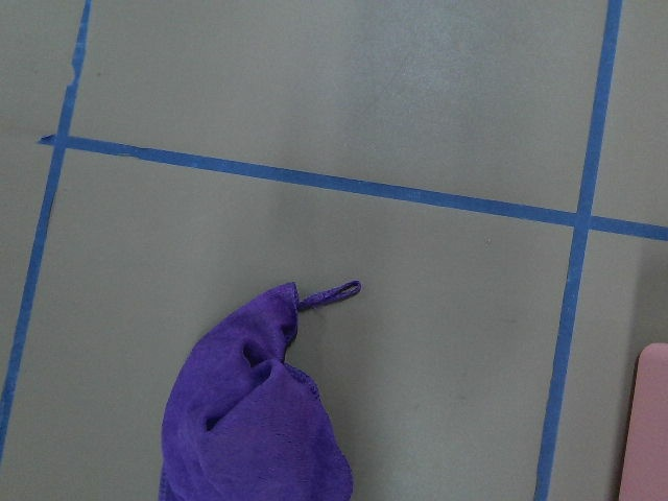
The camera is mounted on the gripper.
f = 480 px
Say the depth of the surface at 225,110. Measure in inches. Answer: 14.7
Say the depth of the surface at 281,305. Measure in inches. Answer: 13.6
Say the depth of the surface at 590,460. Measure in inches. Answer: 13.1
Say the depth of the surface at 216,376. Measure in inches. Answer: 11.8
Say the depth of the surface at 94,475. Measure in inches. Answer: 14.3
Say the depth of the surface at 319,305. Measure in inches. Answer: 14.1
How far from the camera would you say the surface at 89,256 is? Measure in inches. Answer: 14.8
